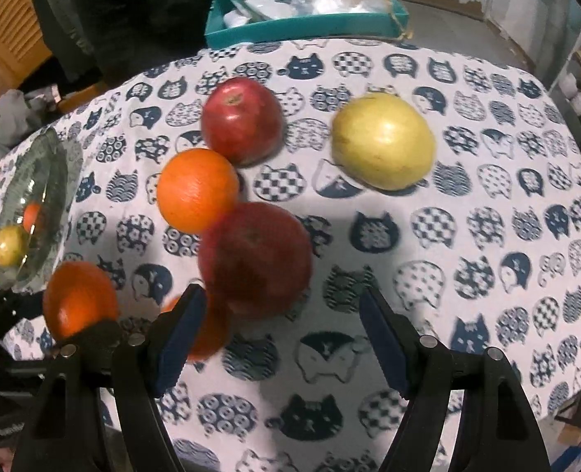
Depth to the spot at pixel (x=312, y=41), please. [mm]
219 mm
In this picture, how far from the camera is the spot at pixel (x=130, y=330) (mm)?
169 mm
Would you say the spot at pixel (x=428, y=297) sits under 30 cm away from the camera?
yes
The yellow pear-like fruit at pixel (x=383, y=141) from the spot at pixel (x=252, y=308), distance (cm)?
12.6 cm
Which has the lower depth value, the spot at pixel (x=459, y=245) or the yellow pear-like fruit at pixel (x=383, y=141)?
the yellow pear-like fruit at pixel (x=383, y=141)
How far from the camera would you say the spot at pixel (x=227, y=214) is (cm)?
14.2 cm
